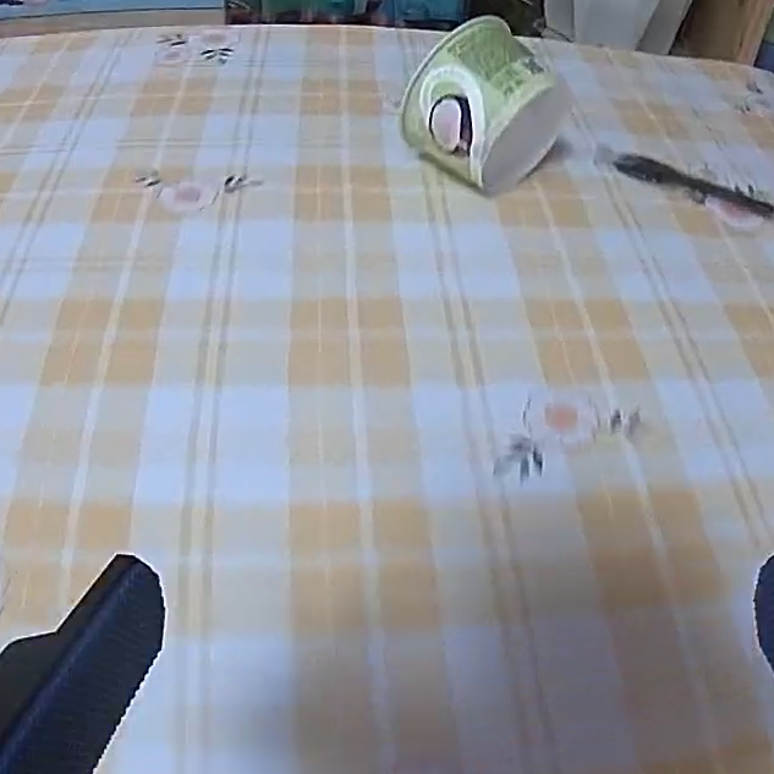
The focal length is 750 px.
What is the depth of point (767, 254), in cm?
40.1
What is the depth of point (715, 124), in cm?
50.4
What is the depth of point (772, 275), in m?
0.39
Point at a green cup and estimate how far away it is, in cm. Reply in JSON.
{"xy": [482, 102], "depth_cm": 34.8}
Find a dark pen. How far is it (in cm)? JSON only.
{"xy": [638, 168], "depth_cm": 43.2}
